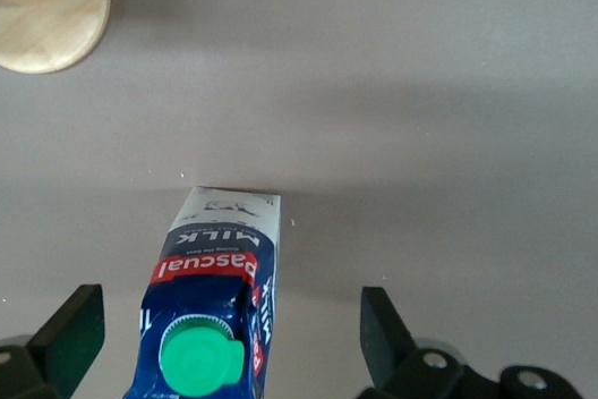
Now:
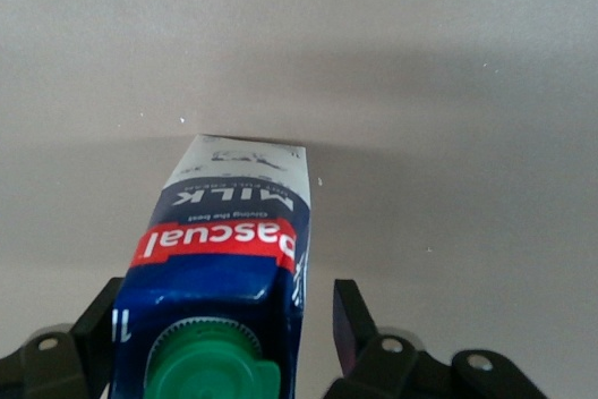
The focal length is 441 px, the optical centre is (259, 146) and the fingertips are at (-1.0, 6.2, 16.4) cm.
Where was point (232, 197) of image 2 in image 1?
[216, 238]
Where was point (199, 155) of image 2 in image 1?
[195, 205]
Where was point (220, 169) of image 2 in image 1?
[210, 216]
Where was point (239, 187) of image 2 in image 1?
[222, 230]
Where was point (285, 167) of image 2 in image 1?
[259, 213]
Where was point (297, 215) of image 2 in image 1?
[261, 250]
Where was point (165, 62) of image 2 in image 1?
[169, 131]
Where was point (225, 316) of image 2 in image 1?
[210, 313]
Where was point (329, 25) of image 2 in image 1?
[295, 100]
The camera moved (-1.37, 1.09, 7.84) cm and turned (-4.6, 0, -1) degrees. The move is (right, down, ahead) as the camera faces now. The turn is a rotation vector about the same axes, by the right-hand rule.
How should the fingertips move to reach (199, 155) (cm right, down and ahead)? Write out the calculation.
Match in image 1: (195, 205)
Lens distortion: small
With the camera's turn undone = (195, 205) rotated by (4.6, 0, 1) degrees = (195, 168)
Shift in y = 168 - 155 = 13 px
Pixels from centre = 168 - 146 = 22 px
Depth = (focal length * move down - pixels from centre * move ahead) / shift = (441 * 1.09 - 22 * 7.84) / 13 = (480.69 - 172.48) / 13 = 308.21 / 13 = 23.7 cm
Right of the camera = (x - centre x) * depth / focal length = (199 - 259) * 23.7 / 441 = -3.2 cm
Down from the camera = (y - centre y) * depth / focal length = (155 - 146) * 23.7 / 441 = 0.5 cm
Offset = (right, down, depth) - fingertips = (-3.2, 0.5, 23.7) - (-1.0, 6.2, 16.4) = (-2.2, -5.7, 7.3) cm
Would the fingertips close on that exact spot? no
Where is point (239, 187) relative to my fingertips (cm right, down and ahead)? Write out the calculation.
Match in image 1: (222, 230)
Lens distortion: small
With the camera's turn undone = (222, 230) rotated by (4.6, 0, 1) degrees = (221, 193)
Shift in x = 221 - 239 = -18 px
Pixels from centre = 221 - 259 = -38 px
Depth = (focal length * move right - pixels from centre * move ahead) / shift = (441 * (-1.37) - (-38) * 7.84) / (-18) = (-604.17 - (-297.92)) / (-18) = -306.25 / (-18) = 17.0 cm
Right of the camera = (x - centre x) * depth / focal length = (239 - 259) * 17.0 / 441 = -0.8 cm
Down from the camera = (y - centre y) * depth / focal length = (187 - 146) * 17.0 / 441 = 1.6 cm
Offset = (right, down, depth) - fingertips = (-0.8, 1.6, 17.0) - (-1.0, 6.2, 16.4) = (0.2, -4.6, 0.6) cm
Would the fingertips close on that exact spot? no
